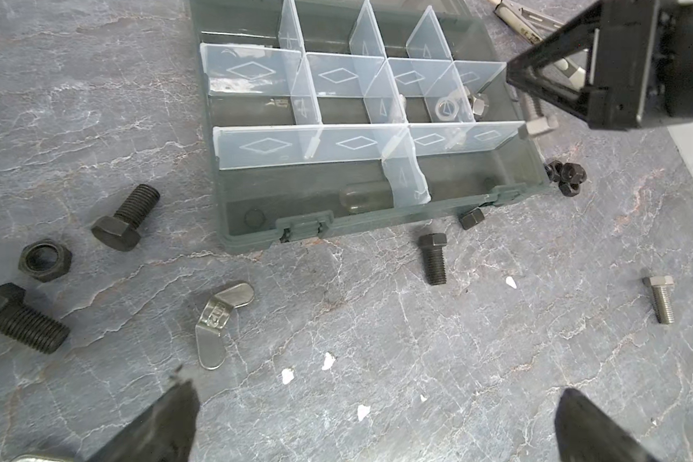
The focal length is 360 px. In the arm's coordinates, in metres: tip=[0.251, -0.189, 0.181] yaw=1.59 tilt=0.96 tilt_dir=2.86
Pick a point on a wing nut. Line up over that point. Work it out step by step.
Wing nut: pixel (216, 320)
Where the gripper would land: (268, 387)
Error right in the image ≈ -0.038 m
Error up in the image ≈ 0.037 m
Image right, in the arm's axes = (cos(yaw), sin(yaw)) = (cos(1.59), sin(1.59)) = (-0.019, 1.000)
Image up, in the arm's axes = (-sin(yaw), cos(yaw)) = (-1.000, -0.019)
Move = error right * image right + error up * image up = -0.038 * (-0.019, 1.000) + 0.037 * (-1.000, -0.019) = (-0.036, -0.039) m
Target = tip + move = (0.251, -0.189) + (-0.036, -0.039) = (0.215, -0.228) m
Distance to move = sqrt((-0.036)^2 + (-0.039)^2) = 0.053 m
Lined up before moving (within 0.02 m)? 0.053 >= 0.02, so no
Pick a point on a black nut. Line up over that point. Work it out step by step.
Black nut: pixel (45, 261)
Where the gripper would land: (268, 387)
Error right in the image ≈ -0.139 m
Error up in the image ≈ 0.066 m
Image right, in the arm's axes = (cos(yaw), sin(yaw)) = (cos(1.59), sin(1.59)) = (-0.019, 1.000)
Image up, in the arm's axes = (-sin(yaw), cos(yaw)) = (-1.000, -0.019)
Move = error right * image right + error up * image up = -0.139 * (-0.019, 1.000) + 0.066 * (-1.000, -0.019) = (-0.063, -0.140) m
Target = tip + move = (0.251, -0.189) + (-0.063, -0.140) = (0.188, -0.329) m
Distance to move = sqrt((-0.063)^2 + (-0.140)^2) = 0.154 m
Lined up before moving (within 0.02 m)? 0.154 >= 0.02, so no
